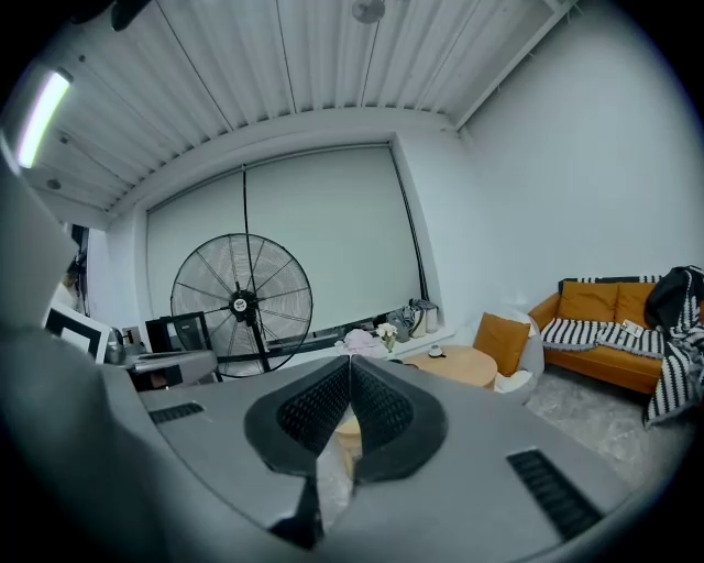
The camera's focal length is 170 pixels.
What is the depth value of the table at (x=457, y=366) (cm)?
I'd say 71 cm.
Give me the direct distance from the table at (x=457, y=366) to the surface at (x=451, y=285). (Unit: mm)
About 823 mm.
